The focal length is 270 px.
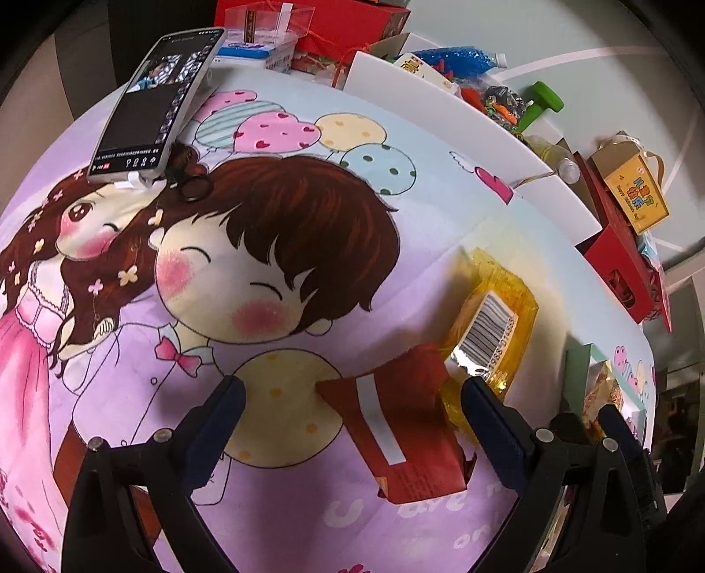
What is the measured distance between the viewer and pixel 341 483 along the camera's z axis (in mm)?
116

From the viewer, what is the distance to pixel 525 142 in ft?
1.142

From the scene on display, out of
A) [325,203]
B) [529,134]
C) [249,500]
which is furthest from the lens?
[529,134]

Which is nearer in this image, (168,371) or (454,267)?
(168,371)

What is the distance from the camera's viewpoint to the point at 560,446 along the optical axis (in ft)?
0.183

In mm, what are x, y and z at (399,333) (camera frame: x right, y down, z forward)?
(27, 17, 151)

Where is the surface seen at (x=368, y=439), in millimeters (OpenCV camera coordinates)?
(7, 58, 104)

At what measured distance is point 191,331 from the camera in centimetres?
11.5

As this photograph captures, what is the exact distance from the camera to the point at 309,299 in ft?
0.460

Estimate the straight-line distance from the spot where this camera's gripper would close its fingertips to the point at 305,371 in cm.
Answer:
2.2

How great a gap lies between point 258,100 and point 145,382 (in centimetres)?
23.5

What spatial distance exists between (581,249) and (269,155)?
48.1cm

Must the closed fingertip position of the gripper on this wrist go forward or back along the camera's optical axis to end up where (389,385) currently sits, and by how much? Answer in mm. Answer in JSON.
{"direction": "back", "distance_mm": 23}

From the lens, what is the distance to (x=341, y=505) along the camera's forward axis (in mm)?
112

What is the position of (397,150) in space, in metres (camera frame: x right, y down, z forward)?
(0.039, -0.128, 0.200)

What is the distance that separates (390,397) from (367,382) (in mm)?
13

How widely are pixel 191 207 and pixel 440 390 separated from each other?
0.543 ft

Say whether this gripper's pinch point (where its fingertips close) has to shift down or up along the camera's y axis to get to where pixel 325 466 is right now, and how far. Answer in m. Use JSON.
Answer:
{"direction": "down", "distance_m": 0.046}

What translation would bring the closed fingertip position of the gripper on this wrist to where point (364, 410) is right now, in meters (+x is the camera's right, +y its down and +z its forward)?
(0.006, 0.009, -0.026)

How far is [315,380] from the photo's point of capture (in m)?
0.128

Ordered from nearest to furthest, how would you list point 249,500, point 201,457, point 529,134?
point 201,457 < point 249,500 < point 529,134

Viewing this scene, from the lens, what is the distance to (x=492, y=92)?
341mm

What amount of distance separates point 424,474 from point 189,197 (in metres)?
0.197

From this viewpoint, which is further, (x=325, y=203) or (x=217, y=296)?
(x=325, y=203)

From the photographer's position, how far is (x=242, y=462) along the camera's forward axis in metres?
0.105

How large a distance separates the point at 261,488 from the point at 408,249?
0.163 metres

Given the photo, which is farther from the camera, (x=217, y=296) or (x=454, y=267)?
(x=454, y=267)
